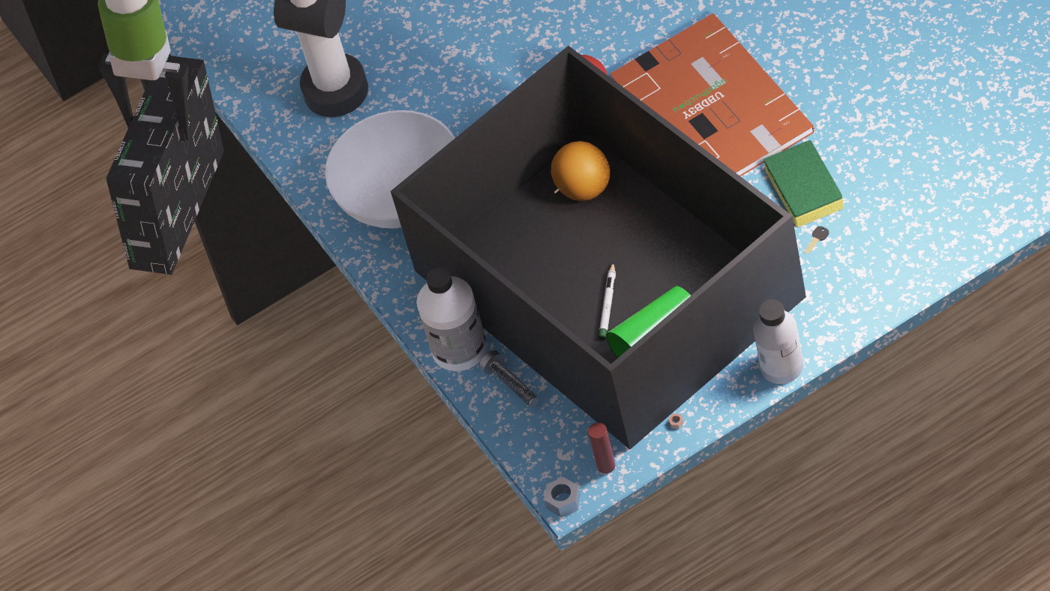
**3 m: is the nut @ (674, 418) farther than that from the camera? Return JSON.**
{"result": true}

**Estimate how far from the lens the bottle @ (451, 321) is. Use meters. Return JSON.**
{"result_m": 4.76}

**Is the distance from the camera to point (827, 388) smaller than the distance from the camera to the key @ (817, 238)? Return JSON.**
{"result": false}

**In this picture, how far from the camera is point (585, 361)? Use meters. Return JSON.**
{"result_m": 4.65}

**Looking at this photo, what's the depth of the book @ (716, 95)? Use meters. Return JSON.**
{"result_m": 5.02}

